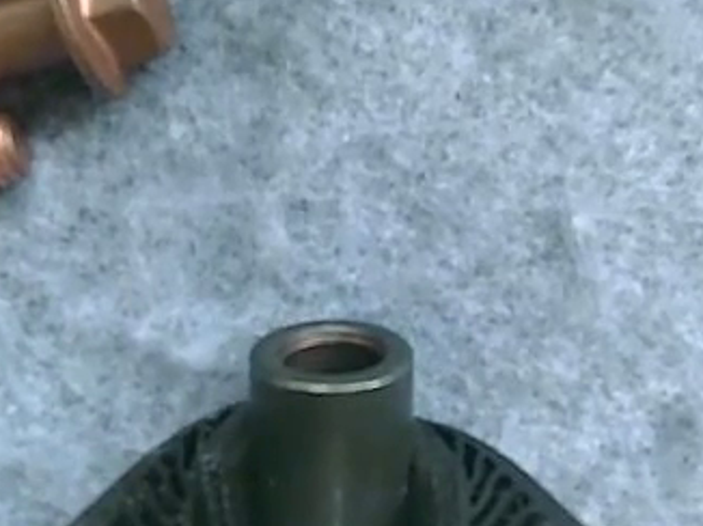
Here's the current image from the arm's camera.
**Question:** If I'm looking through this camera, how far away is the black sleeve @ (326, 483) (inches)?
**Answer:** 4.2 inches

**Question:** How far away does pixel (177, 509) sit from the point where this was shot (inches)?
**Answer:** 4.0 inches

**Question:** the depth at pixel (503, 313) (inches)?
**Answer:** 5.2 inches

